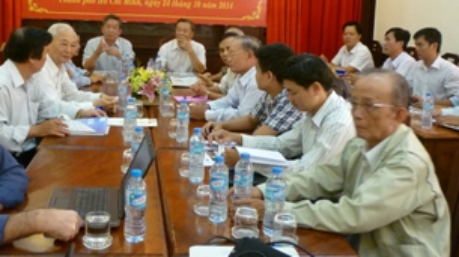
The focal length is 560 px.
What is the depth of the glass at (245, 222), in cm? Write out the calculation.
Edge pixels: (245, 205), (245, 237)
Real span: about 10.3 cm
Span in the image = 237 - 205 = 32 px
Depth = focal length * real span / span in the image = 560 * 10.3 / 32 = 180.2 cm
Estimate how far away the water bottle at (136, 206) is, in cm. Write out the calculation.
Edge pixels: (136, 168), (134, 243)
Real span: about 22.5 cm
Span in the image = sqrt((136 - 134)^2 + (243 - 168)^2) = 75 px
Depth = focal length * real span / span in the image = 560 * 22.5 / 75 = 168.0 cm
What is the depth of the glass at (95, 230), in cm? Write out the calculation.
Edge pixels: (98, 210), (98, 250)
Real span: about 12.0 cm
Span in the image = 250 - 210 = 40 px
Depth = focal length * real span / span in the image = 560 * 12.0 / 40 = 168.0 cm
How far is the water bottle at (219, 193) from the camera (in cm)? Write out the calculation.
Edge pixels: (219, 154), (217, 224)
Real span: about 23.3 cm
Span in the image = sqrt((219 - 217)^2 + (224 - 154)^2) = 70 px
Depth = focal length * real span / span in the image = 560 * 23.3 / 70 = 186.4 cm
